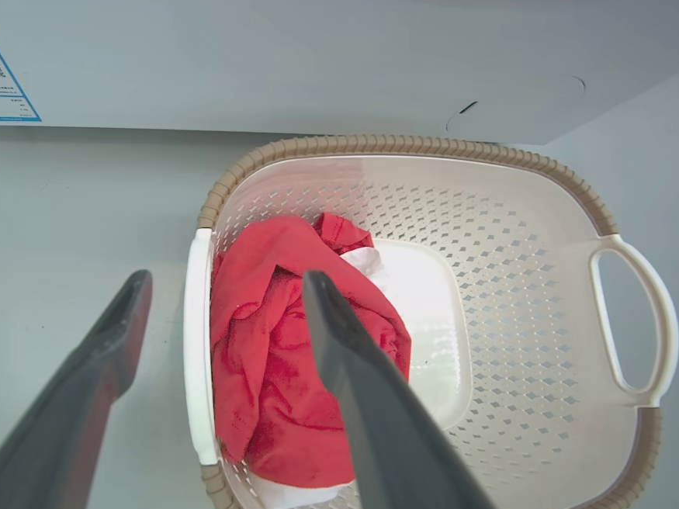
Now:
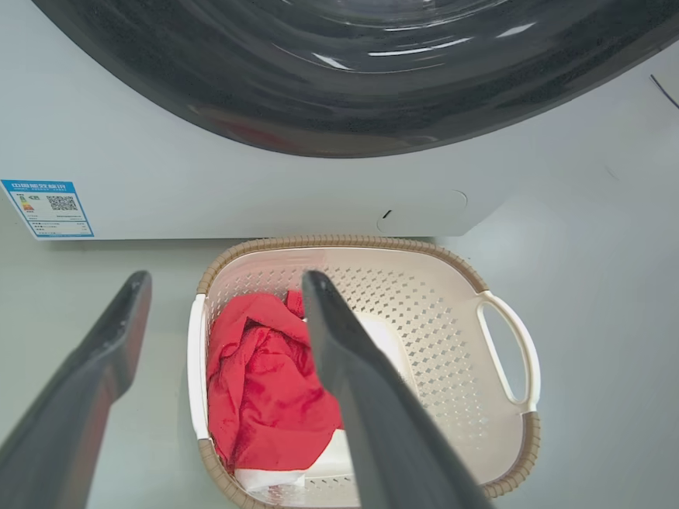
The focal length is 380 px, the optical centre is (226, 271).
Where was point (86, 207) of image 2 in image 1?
[19, 74]
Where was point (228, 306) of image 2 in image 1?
[241, 236]
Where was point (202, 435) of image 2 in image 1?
[208, 459]
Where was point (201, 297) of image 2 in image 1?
[205, 234]
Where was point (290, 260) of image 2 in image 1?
[334, 172]
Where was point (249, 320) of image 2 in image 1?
[278, 269]
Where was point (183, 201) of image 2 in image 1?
[174, 67]
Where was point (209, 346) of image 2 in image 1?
[215, 298]
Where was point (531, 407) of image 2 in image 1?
[654, 401]
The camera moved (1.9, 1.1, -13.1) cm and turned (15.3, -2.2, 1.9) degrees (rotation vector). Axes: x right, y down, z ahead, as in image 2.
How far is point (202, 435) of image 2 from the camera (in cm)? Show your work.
Match in image 1: (208, 459)
Lens distortion: small
Corrected for the turn = (208, 459) rotated by (-15.3, 2.2, -1.9) degrees = (230, 609)
Shift in y = 609 - 435 = 174 px
Pixels from centre = 609 - 271 = 338 px
Depth = (focal length × move down - pixels from centre × move ahead) / shift = (380 × 1.1 - 338 × (-13.1)) / 174 = (418 - (-4427.8)) / 174 = 4845.8 / 174 = 27.8 cm
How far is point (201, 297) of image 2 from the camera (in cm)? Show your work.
Match in image 1: (205, 234)
Lens distortion: small
Corrected for the turn = (205, 234) rotated by (-15.3, 2.2, -1.9) degrees = (220, 337)
Shift in y = 337 - 297 = 40 px
Pixels from centre = 337 - 271 = 66 px
Depth = (focal length × move down - pixels from centre × move ahead) / shift = (380 × 1.1 - 66 × (-13.1)) / 40 = (418 - (-864.6)) / 40 = 1282.6 / 40 = 32.1 cm
